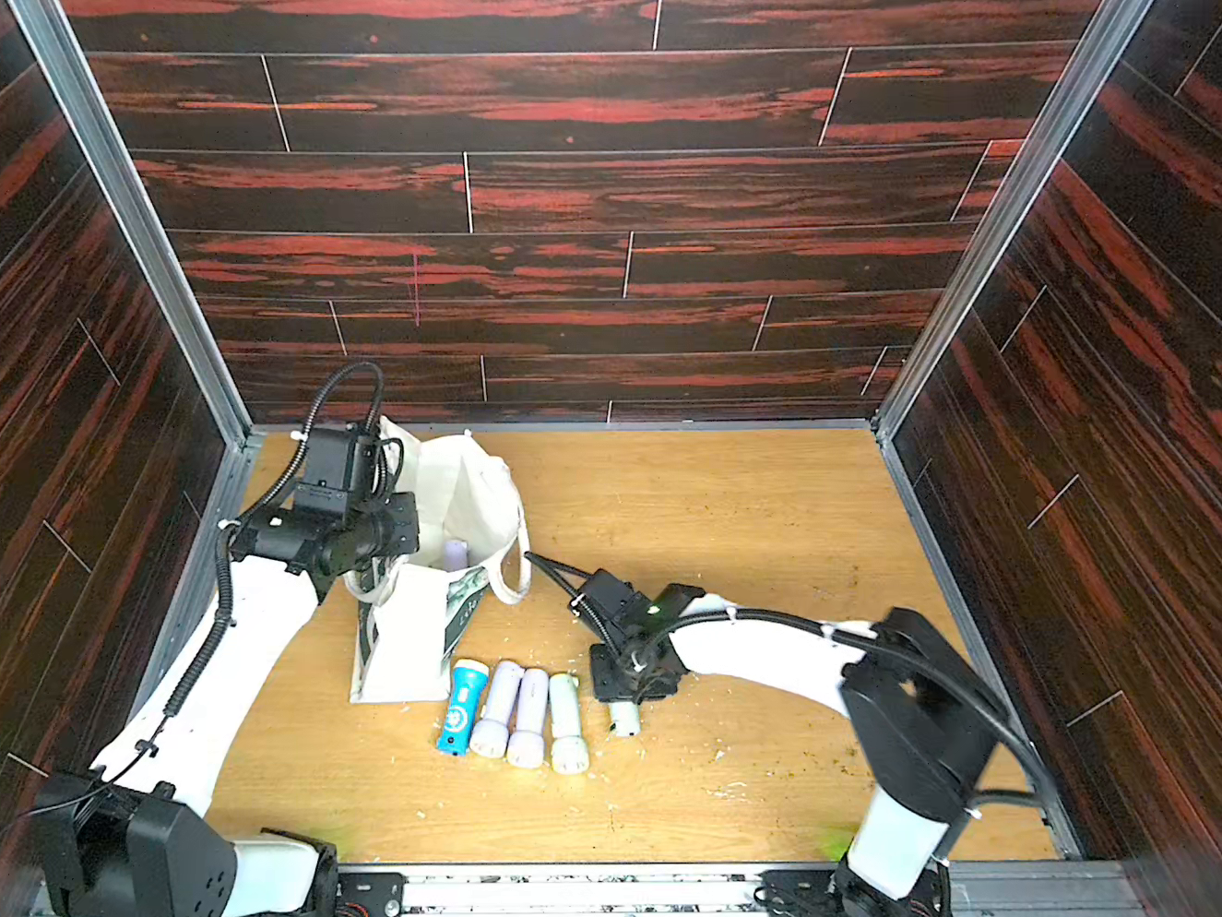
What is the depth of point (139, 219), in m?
0.914
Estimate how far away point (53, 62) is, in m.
0.770
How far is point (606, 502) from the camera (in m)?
1.110
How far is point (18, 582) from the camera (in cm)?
73.4
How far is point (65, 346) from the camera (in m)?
0.803
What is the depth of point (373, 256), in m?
0.963
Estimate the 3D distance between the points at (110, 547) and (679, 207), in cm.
88.5
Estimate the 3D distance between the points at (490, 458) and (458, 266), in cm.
31.3
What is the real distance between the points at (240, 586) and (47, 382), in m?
0.475
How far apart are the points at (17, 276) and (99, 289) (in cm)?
14.2
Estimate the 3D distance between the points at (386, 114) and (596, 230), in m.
0.306
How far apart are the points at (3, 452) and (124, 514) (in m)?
0.223
